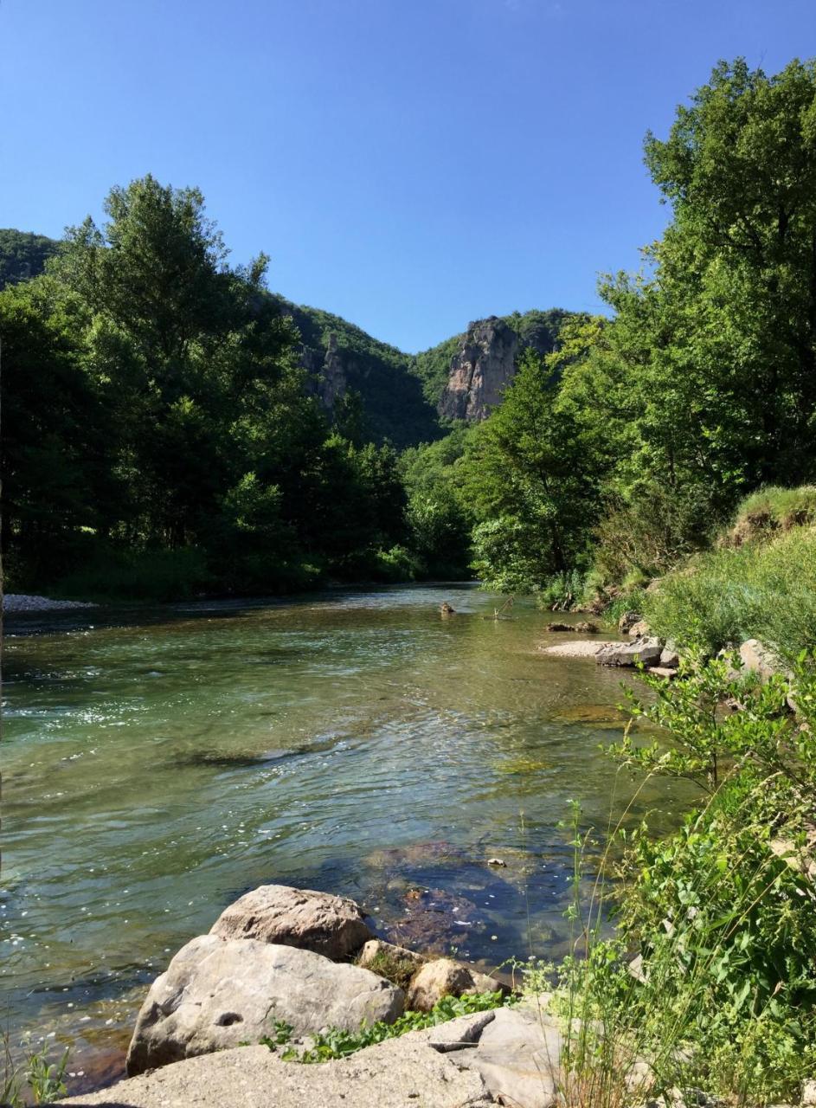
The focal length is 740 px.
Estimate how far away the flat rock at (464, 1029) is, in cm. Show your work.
Opposite edges: (426, 1038), (494, 1018)
Physical span ≈ 27.6 cm
Span in the image = √((494 - 426)² + (1038 - 1018)²) = 71 px
Distance from the camera = focal length × physical span / span in the image = 740 × 27.6 / 71 = 287.7 cm
